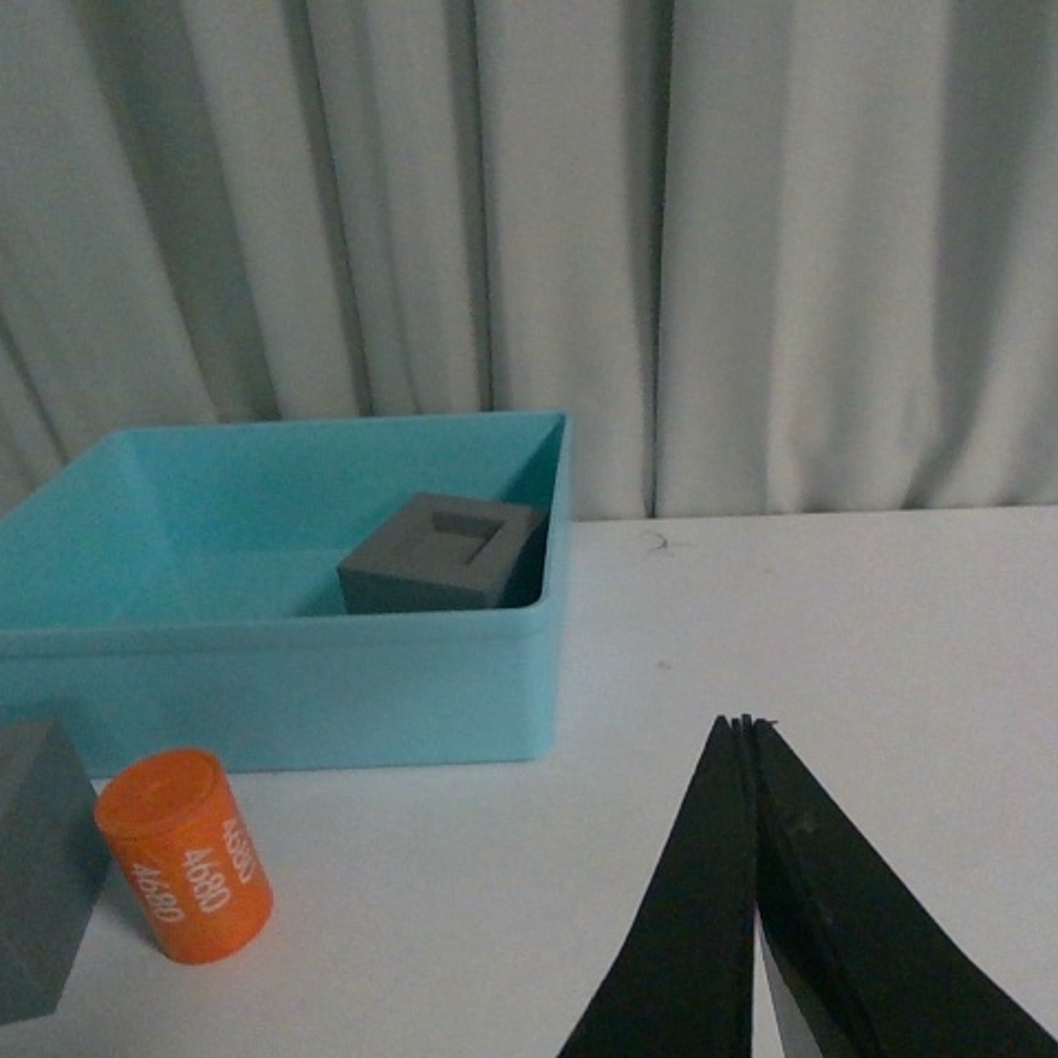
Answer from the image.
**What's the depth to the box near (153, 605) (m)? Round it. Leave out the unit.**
0.60

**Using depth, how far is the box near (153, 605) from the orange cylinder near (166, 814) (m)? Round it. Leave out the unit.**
0.31

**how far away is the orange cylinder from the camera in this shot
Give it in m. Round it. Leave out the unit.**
0.33

